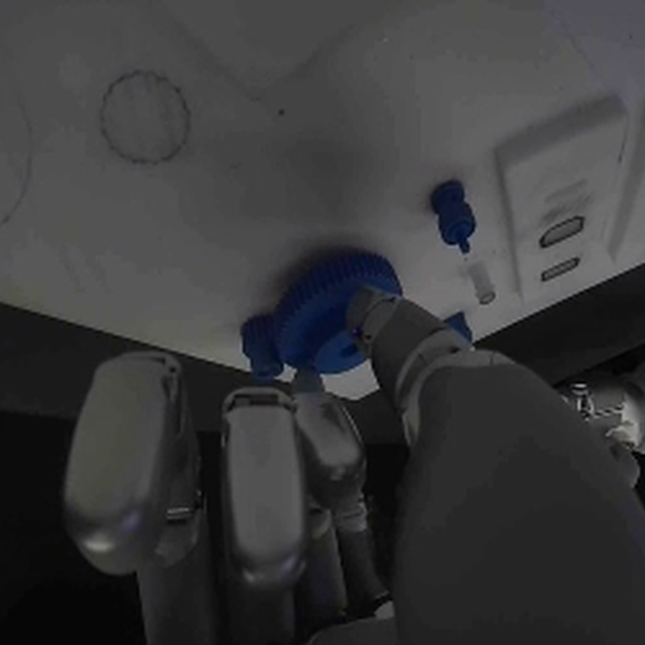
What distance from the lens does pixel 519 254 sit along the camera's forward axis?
0.157 metres

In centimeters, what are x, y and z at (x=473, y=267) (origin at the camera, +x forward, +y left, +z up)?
(17.5, -7.9, 2.6)

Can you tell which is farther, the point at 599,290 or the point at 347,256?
the point at 599,290

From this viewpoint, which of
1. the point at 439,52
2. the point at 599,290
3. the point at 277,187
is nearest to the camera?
the point at 439,52

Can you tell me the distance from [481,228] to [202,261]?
0.388 ft

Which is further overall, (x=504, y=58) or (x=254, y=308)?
(x=254, y=308)

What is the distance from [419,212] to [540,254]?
0.255 feet

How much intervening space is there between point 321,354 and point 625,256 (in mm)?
214

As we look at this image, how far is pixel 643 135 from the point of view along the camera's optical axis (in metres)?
0.097

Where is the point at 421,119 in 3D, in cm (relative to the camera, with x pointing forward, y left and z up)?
(10.1, -2.8, 5.1)

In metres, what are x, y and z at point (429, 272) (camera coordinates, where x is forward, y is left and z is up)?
(0.172, -0.053, 0.022)

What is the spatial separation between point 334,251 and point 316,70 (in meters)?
0.067

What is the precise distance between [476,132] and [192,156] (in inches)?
3.47

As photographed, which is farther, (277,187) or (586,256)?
(586,256)

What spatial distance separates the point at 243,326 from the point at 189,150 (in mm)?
84

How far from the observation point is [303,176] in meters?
0.111

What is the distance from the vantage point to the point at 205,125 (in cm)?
9.0

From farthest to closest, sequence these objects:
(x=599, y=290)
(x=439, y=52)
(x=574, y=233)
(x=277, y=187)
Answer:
(x=599, y=290) > (x=574, y=233) > (x=277, y=187) > (x=439, y=52)

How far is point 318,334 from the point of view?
0.155 metres

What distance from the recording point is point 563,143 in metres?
0.101

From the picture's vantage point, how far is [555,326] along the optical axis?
0.284m

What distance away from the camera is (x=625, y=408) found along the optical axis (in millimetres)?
263

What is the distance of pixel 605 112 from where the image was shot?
9.2 cm
